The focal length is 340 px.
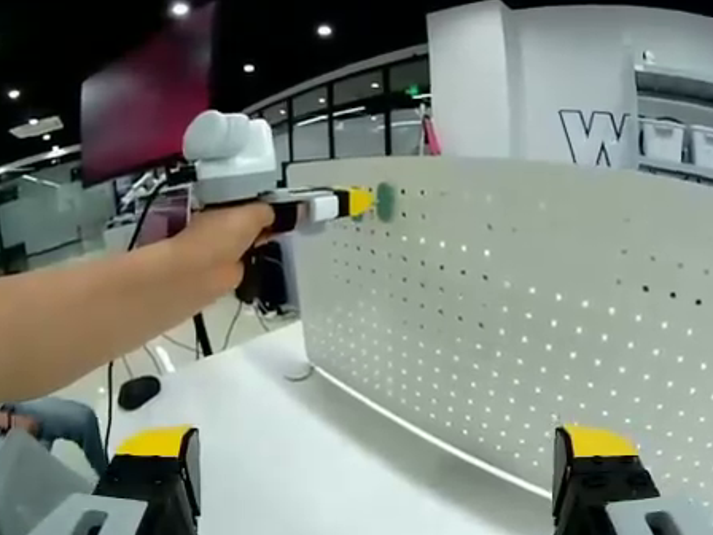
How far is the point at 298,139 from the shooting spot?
506.0 cm

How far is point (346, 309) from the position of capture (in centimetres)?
49.2

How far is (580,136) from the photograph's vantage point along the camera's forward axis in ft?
6.491

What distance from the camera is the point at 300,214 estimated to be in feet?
1.045

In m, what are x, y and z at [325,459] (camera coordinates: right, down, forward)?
(-0.045, 0.258, 0.401)

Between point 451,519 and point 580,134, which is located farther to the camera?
point 580,134

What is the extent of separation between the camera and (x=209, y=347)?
0.979m

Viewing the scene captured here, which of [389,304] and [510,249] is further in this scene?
[389,304]

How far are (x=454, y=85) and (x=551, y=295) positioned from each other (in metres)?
2.683

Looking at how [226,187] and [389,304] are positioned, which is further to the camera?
[389,304]

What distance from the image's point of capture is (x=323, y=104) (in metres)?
4.549

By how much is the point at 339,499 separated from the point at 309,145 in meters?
5.115

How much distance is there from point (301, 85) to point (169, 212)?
15.195 ft

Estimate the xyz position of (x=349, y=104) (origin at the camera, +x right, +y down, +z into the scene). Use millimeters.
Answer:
(-121, -2233, 4226)

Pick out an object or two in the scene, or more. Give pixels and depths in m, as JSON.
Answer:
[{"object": "green hook", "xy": [385, 201], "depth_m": 0.382}, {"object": "tall white perforated mounting plate", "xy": [578, 312], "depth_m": 0.243}, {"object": "white counter", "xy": [339, 521], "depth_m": 0.303}]

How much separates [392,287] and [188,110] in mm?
561

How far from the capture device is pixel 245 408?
1.662 feet

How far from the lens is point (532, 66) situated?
2067 mm
